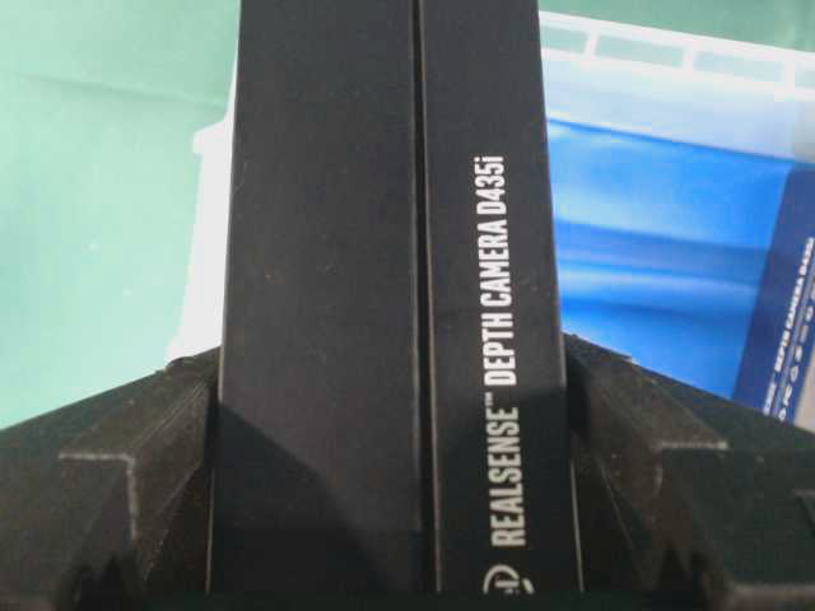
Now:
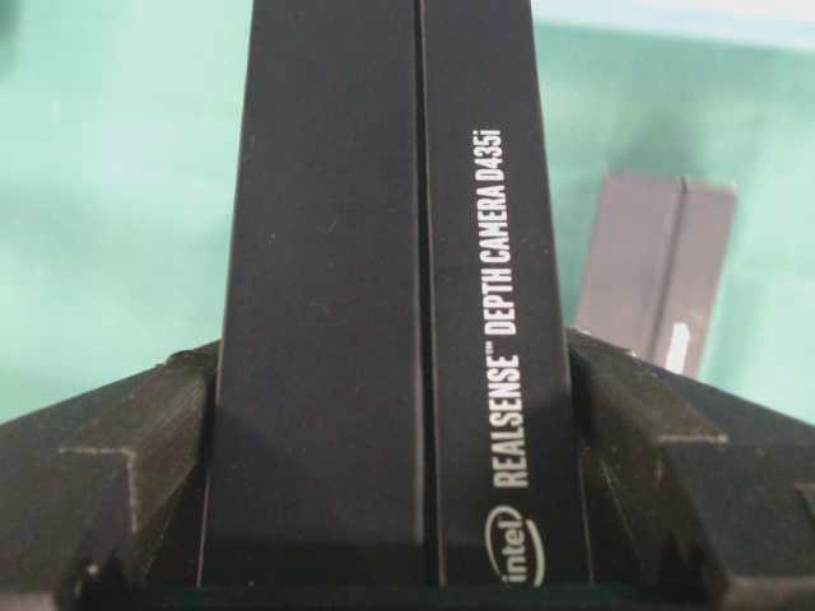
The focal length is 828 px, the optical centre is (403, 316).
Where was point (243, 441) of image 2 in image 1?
moved
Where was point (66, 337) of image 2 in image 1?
out of view
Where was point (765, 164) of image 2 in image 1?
hidden
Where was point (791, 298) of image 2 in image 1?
out of view
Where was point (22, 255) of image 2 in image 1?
out of view
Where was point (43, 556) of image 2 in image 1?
on the gripper
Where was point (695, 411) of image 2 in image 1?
on the gripper
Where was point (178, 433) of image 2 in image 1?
on the gripper
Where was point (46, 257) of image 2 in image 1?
out of view
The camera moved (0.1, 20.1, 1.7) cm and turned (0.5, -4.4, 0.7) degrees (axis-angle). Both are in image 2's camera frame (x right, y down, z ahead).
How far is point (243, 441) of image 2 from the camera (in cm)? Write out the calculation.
Same point in image 1: it moved, so can't triangulate
Depth by eye ~ 12.1 cm
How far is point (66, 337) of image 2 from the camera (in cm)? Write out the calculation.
Same point in image 1: out of view, so can't triangulate
Depth by eye ~ 49.0 cm
